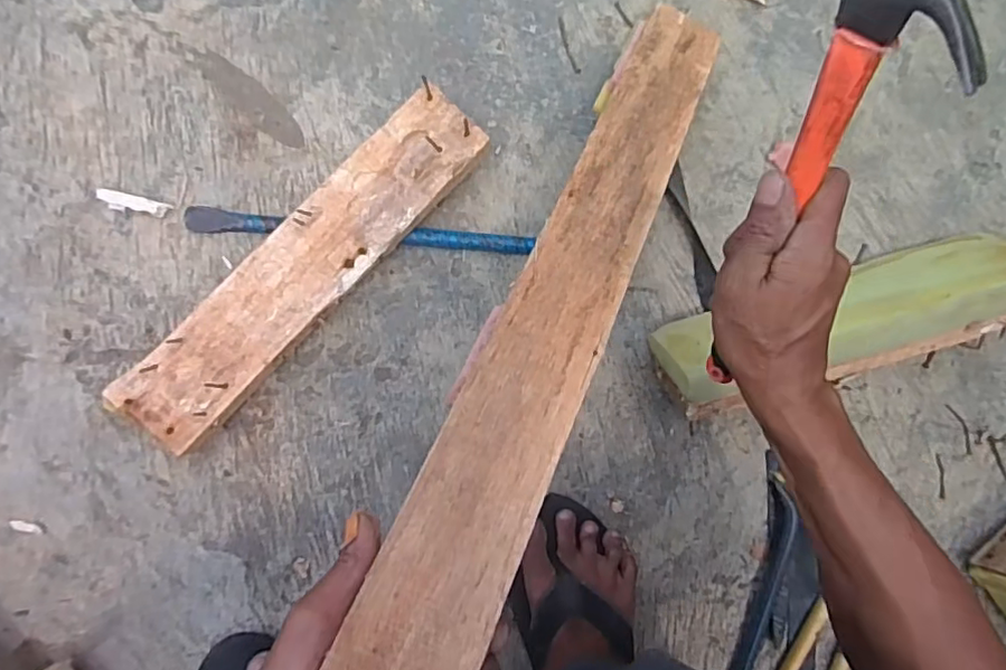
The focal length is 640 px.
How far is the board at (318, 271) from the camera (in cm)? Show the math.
Endpoints: (141, 426), (466, 116)
True size ≈ 42.3 cm
Apparent size = √((466 − 141)² + (426 − 116)²) = 449 px
Depth = focal length × true size / apparent size = 640 × 42.3 / 449 = 60.3 cm
